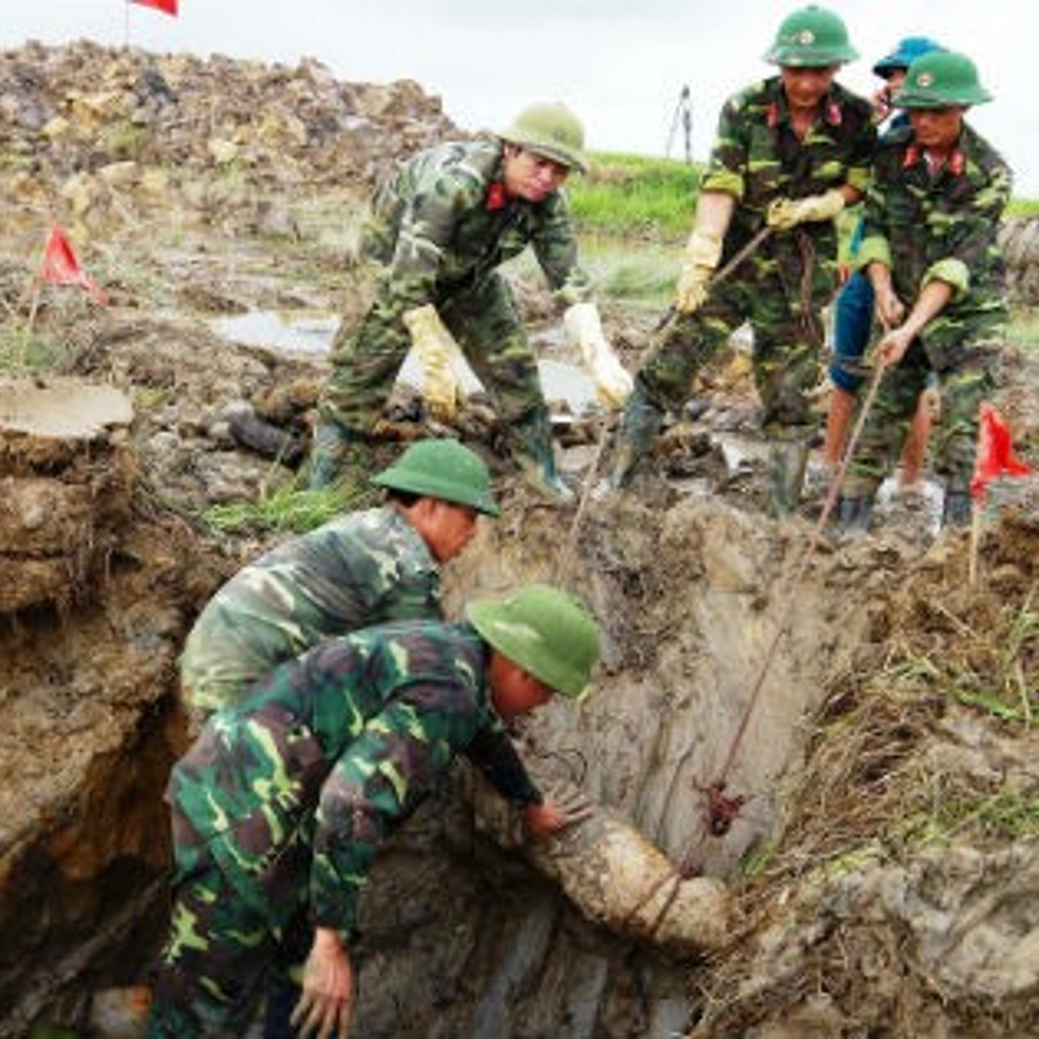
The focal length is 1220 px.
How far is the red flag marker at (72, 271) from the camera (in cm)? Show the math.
Opposite edges: (54, 227), (102, 303)
True size across the view: about 31.1 cm
Size in pixels = sqrt((102 - 54)^2 + (303 - 227)^2) = 90 px
Depth = focal length * true size / size in pixels = 1220 * 31.1 / 90 = 421.6 cm
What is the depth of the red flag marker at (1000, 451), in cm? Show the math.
Opposite edges: (981, 406), (981, 498)
True size across the view: about 22.7 cm
Size in pixels = 498 - 406 = 92 px
Depth = focal length * true size / size in pixels = 1220 * 22.7 / 92 = 301.0 cm
